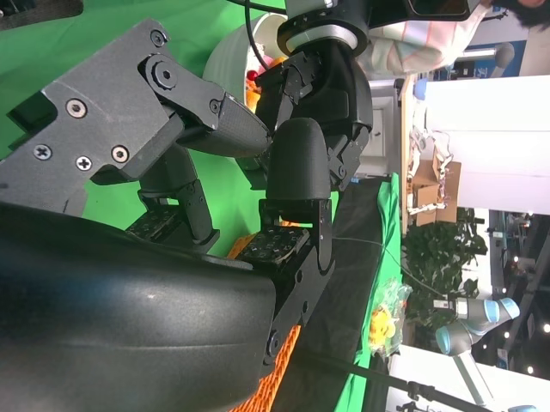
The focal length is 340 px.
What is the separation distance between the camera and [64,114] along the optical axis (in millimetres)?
82

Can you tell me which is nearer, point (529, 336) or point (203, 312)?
point (203, 312)

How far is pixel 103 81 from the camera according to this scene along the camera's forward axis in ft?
0.295

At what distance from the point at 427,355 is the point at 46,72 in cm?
209.9

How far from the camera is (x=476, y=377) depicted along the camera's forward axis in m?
1.464

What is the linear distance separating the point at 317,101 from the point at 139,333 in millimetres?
258

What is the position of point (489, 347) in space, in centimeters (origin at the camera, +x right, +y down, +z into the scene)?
(295.4, 200.8, 465.5)

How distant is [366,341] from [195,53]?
949 mm

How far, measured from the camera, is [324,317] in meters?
1.039

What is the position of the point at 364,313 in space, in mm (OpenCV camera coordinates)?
(263, 337, 1033)

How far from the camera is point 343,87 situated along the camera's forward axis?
280 mm

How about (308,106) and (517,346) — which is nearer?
(308,106)

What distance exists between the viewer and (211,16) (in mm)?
433

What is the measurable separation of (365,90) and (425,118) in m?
2.243

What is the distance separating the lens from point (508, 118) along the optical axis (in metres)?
2.145

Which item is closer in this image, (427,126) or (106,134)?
(106,134)

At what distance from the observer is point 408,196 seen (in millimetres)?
2260

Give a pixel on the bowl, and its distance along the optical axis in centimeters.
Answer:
(233, 44), 36.5 centimeters
